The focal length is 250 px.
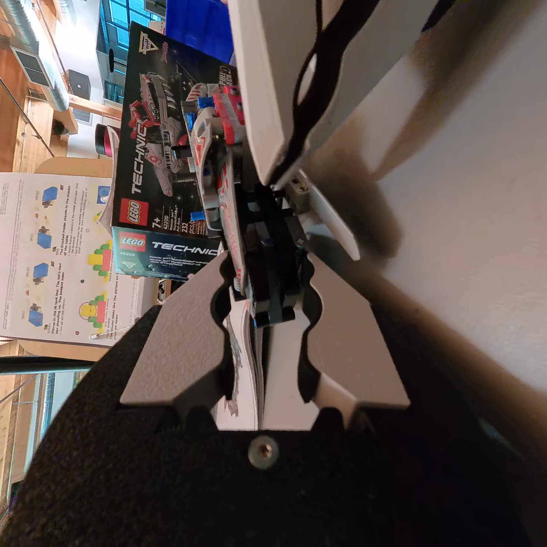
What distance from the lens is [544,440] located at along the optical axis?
2.50 inches

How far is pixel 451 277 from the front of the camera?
0.286ft

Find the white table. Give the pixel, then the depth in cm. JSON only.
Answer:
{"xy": [471, 215], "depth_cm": 8.4}

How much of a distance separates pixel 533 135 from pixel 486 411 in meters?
0.079

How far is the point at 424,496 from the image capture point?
4.4 centimetres

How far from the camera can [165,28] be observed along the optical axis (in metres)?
0.372

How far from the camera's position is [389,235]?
112 millimetres

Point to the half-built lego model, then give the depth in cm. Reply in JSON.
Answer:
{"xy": [223, 163], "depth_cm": 12.3}

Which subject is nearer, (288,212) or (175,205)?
(288,212)

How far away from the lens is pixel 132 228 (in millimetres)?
301

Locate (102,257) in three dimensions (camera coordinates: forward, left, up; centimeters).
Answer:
(41.3, 28.8, 2.6)

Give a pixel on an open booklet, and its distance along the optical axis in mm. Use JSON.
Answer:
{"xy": [245, 369], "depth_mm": 216}

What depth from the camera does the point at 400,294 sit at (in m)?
0.104

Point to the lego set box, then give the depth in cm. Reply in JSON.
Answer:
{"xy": [161, 137], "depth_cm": 32.2}

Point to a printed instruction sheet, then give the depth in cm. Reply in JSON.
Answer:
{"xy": [49, 256], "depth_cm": 41.5}

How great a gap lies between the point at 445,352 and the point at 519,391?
20mm

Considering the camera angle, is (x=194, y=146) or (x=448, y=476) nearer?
(x=448, y=476)

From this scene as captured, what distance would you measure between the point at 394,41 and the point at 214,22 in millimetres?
434

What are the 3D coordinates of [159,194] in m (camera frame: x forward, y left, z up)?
(0.317, 0.145, 0.100)

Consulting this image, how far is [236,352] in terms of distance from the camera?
0.232 m

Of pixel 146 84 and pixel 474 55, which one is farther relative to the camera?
pixel 146 84

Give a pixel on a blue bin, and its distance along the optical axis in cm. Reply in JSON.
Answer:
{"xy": [197, 18], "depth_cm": 36.4}
